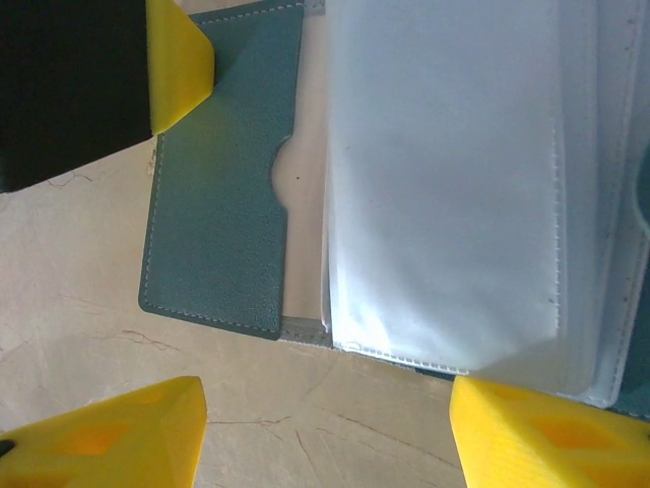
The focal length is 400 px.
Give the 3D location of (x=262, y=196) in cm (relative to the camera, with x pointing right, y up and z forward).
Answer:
(-1.9, 1.6, 13.2)

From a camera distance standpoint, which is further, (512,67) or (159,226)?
(159,226)

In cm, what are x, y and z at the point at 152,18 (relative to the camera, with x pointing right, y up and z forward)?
(-4.0, 5.4, 9.4)

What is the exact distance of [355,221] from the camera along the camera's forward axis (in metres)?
0.102

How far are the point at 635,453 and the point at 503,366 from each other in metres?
0.033

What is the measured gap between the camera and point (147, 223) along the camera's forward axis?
15.7 centimetres

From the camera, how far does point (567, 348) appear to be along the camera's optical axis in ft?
0.284

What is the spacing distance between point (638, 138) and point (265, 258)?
0.103 metres

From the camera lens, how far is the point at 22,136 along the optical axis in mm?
85

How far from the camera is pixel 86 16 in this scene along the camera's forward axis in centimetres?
8.5

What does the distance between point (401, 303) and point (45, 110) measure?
0.092 metres

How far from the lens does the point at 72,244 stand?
0.181 m

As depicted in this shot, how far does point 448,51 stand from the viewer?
9.1 cm

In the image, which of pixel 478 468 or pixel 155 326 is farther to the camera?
pixel 155 326

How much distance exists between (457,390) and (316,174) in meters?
0.072

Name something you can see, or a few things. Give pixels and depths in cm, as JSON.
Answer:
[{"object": "card holder", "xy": [218, 203], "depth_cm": 14.1}]

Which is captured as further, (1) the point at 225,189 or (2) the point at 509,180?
(1) the point at 225,189

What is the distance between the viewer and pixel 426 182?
9.5 centimetres
